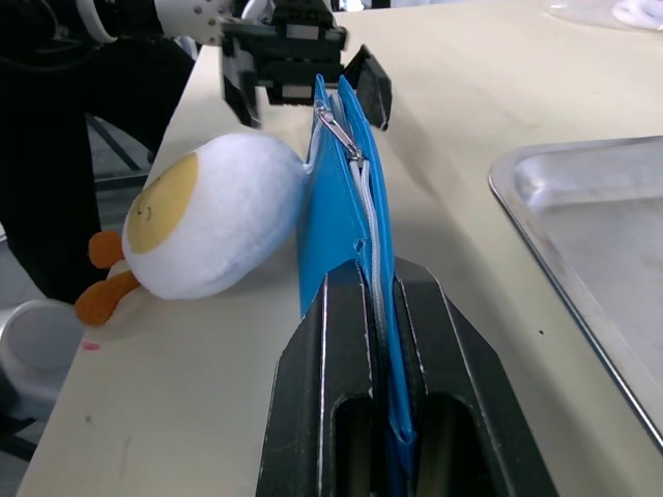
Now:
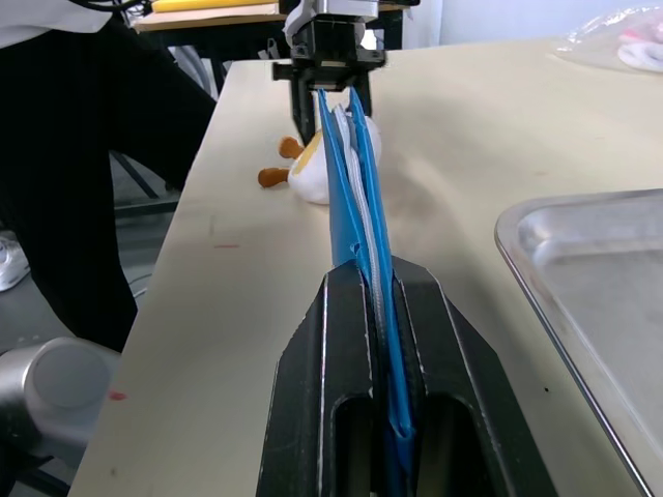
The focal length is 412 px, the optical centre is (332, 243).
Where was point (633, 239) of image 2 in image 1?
[630, 187]
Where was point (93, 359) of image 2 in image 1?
[72, 322]
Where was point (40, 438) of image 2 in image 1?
[19, 399]
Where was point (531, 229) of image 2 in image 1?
[526, 176]
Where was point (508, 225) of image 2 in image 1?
[502, 170]
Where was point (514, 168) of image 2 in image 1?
[507, 121]
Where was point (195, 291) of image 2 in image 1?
hidden
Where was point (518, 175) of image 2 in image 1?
[512, 127]
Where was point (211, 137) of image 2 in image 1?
[192, 92]
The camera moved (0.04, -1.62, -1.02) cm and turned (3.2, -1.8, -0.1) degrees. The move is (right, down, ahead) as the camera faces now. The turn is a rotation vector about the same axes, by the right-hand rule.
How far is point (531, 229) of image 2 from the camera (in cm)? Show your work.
In image 1: (526, 176)
Lens distortion: small
Corrected for the turn = (526, 176) rotated by (-3.2, 1.8, 0.1) degrees = (541, 199)
Disparity in y = 199 − 229 = -30 px
Pixels from centre = 199 − 243 = -44 px
Depth = (focal length × move down − pixels from centre × move ahead) ÷ disparity = (412 × (-1.62) − (-44) × (-1.02)) ÷ (-30) = (-667.44 − 44.88) ÷ (-30) = -712.32 ÷ (-30) = 23.7 cm
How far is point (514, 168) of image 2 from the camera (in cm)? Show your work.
In image 1: (507, 121)
Lens distortion: small
Corrected for the turn = (507, 121) rotated by (-3.2, 1.8, 0.1) degrees = (520, 144)
Disparity in y = 144 − 168 = -24 px
Pixels from centre = 144 − 243 = -99 px
Depth = (focal length × move down − pixels from centre × move ahead) ÷ disparity = (412 × (-1.62) − (-99) × (-1.02)) ÷ (-24) = (-667.44 − 100.98) ÷ (-24) = -768.42 ÷ (-24) = 32.0 cm
